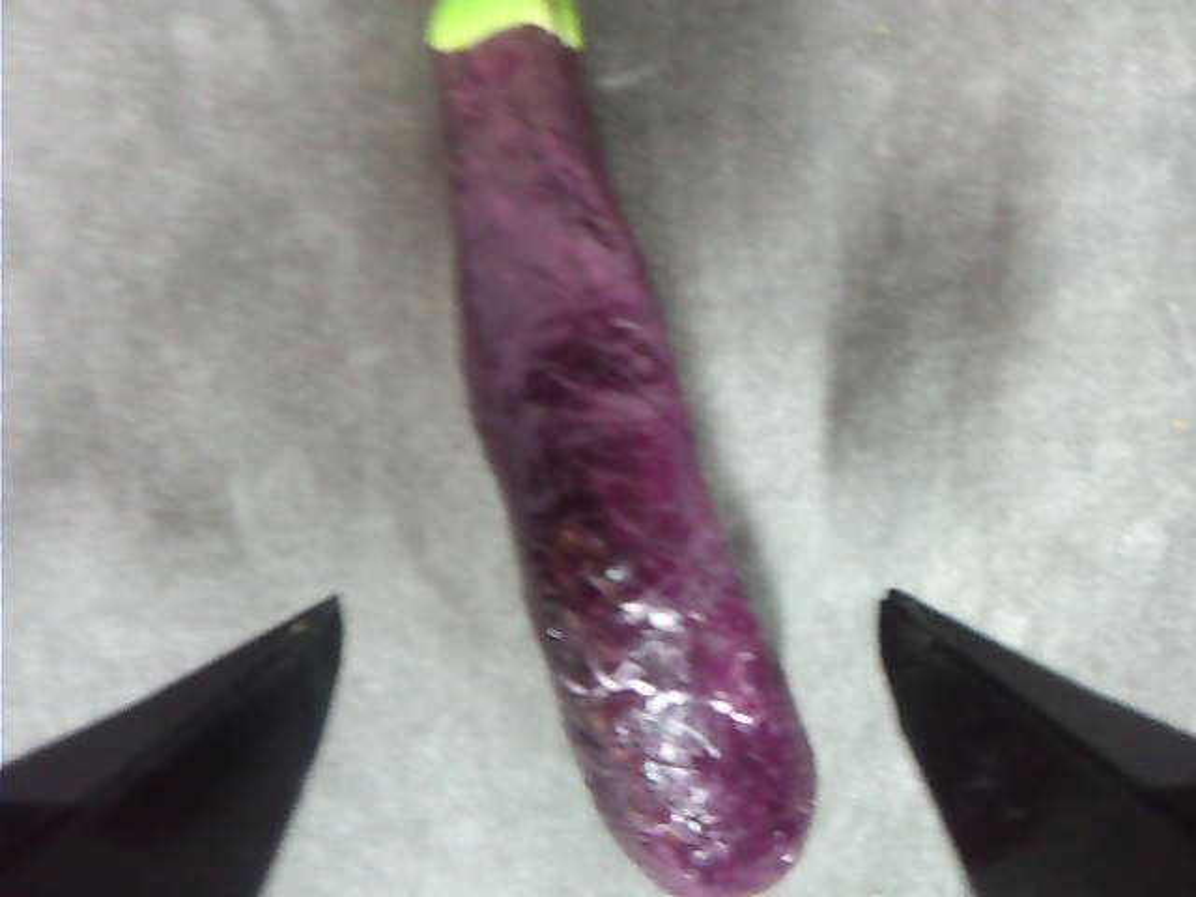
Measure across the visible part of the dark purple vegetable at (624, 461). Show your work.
True span: about 3.0 cm
Opposite edges: (507, 500), (690, 440)
Apparent span = sqrt((690 - 507)^2 + (500 - 440)^2) = 193 px
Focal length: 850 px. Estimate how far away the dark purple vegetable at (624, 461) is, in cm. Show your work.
Depth = focal length * true span / apparent span = 850 * 3.0 / 193 = 13.2 cm
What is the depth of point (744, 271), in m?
0.16
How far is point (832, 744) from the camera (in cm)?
10.4
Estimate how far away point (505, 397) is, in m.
0.13
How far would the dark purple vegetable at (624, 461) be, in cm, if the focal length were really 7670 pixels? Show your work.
Depth = focal length * true span / apparent span = 7670 * 3.0 / 193 = 119.2 cm
